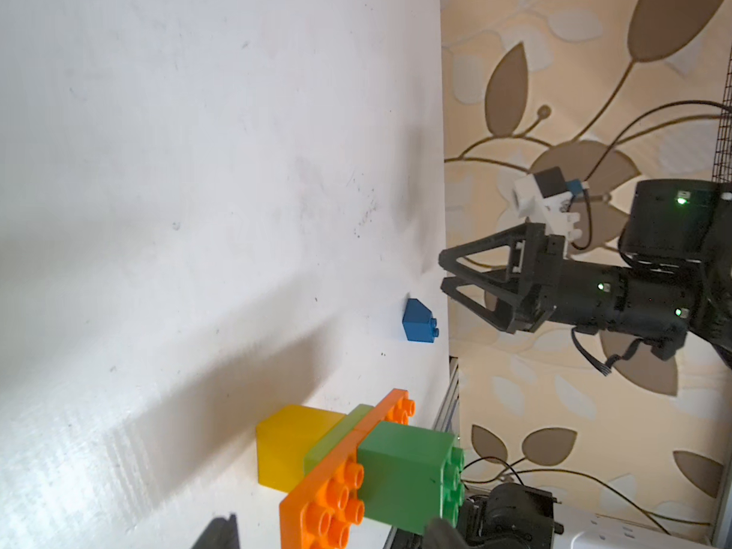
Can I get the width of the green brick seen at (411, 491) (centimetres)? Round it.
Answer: My estimate is 4 cm.
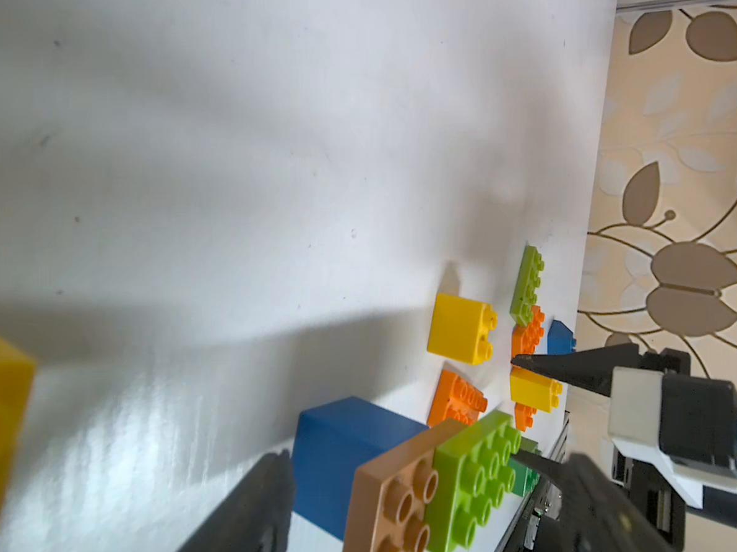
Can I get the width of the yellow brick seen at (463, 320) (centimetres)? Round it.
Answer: My estimate is 3 cm.
